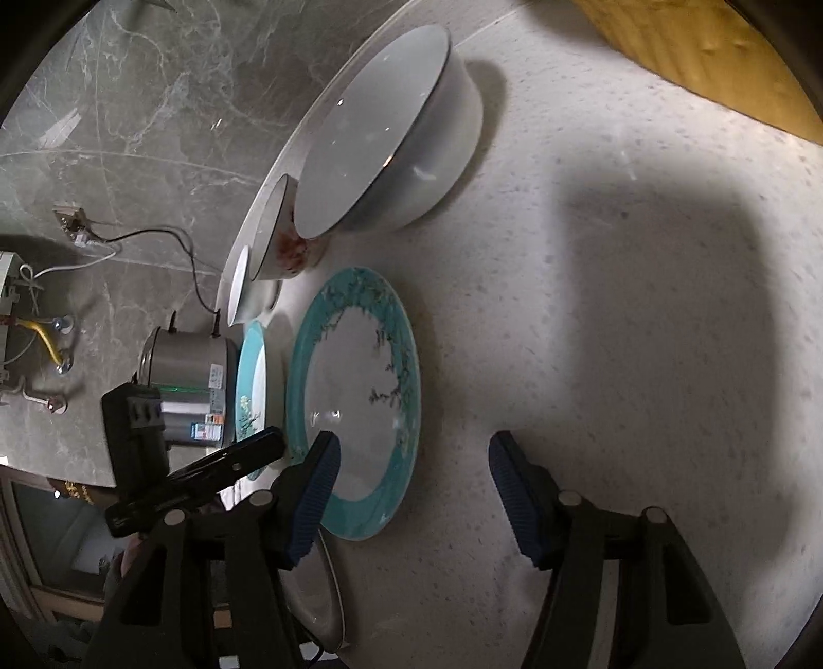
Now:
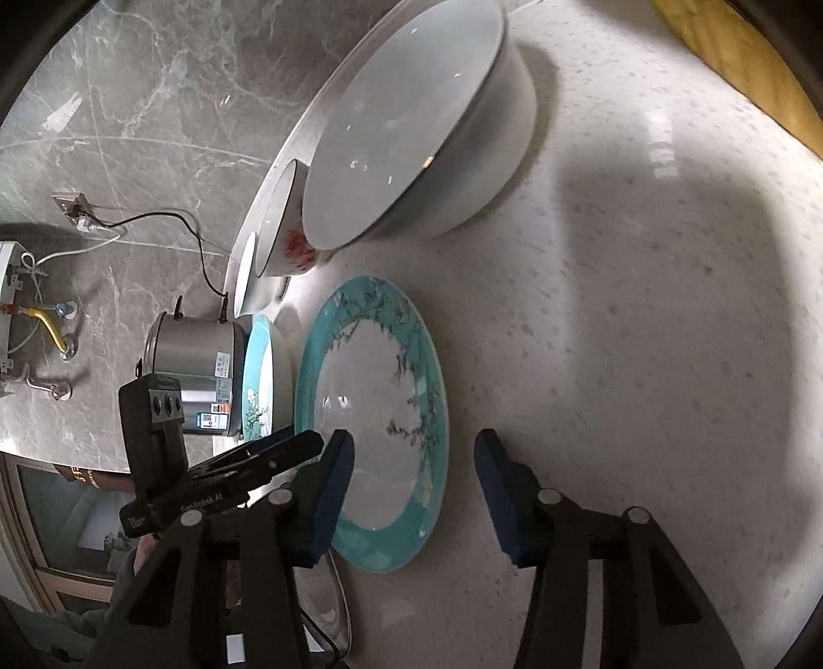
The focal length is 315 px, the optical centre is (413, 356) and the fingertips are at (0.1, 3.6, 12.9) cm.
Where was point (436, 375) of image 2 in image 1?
[409, 341]
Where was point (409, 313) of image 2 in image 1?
[385, 290]
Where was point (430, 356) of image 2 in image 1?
[404, 324]
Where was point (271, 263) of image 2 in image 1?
[265, 266]
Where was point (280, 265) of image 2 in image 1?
[272, 268]
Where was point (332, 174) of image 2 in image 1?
[320, 179]
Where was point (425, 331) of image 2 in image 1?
[399, 303]
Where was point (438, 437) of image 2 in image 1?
[412, 389]
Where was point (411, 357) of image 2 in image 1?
[388, 329]
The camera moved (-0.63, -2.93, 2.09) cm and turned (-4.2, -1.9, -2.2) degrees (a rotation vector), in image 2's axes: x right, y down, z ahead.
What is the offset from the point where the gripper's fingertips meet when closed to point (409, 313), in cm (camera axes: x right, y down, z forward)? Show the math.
Same point in image 1: (385, 290)
Lens distortion: small
Without the rotation = (385, 290) rotated by (4.2, 1.9, 2.2) degrees = (398, 265)
Parallax in y = 265 - 313 = -48 px
Pixels from centre = 265 - 356 = -91 px
Depth = (focal length * move down - pixels from centre * move ahead) / parallax = (315 * (-2.93) - (-91) * 2.09) / (-48) = (-922.95 - (-190.19)) / (-48) = -732.76 / (-48) = 15.3 cm
Right of the camera = (x - centre x) * depth / focal length = (409 - 413) * 15.3 / 315 = -0.2 cm
Down from the camera = (y - centre y) * depth / focal length = (313 - 356) * 15.3 / 315 = -2.1 cm
From the fingertips = (right, down, depth) - fingertips = (-0.2, -2.1, 15.3) - (0.1, 3.6, 12.9) = (-0.3, -5.7, 2.4) cm
Between the fingers? no
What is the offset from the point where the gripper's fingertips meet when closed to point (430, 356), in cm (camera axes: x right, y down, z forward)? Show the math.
Same point in image 1: (404, 324)
Lens distortion: small
Without the rotation = (404, 324) rotated by (4.2, 1.9, 2.2) degrees = (416, 300)
Parallax in y = 300 - 356 = -56 px
Pixels from centre = 300 - 356 = -56 px
Depth = (focal length * move down - pixels from centre * move ahead) / parallax = (315 * (-2.93) - (-56) * 2.09) / (-56) = (-922.95 - (-117.04)) / (-56) = -805.91 / (-56) = 14.4 cm
Right of the camera = (x - centre x) * depth / focal length = (430 - 413) * 14.4 / 315 = 0.8 cm
Down from the camera = (y - centre y) * depth / focal length = (356 - 356) * 14.4 / 315 = 0.0 cm
From the fingertips = (right, down, depth) - fingertips = (0.8, 0.0, 14.4) - (0.1, 3.6, 12.9) = (0.7, -3.6, 1.5) cm
Between the fingers? no
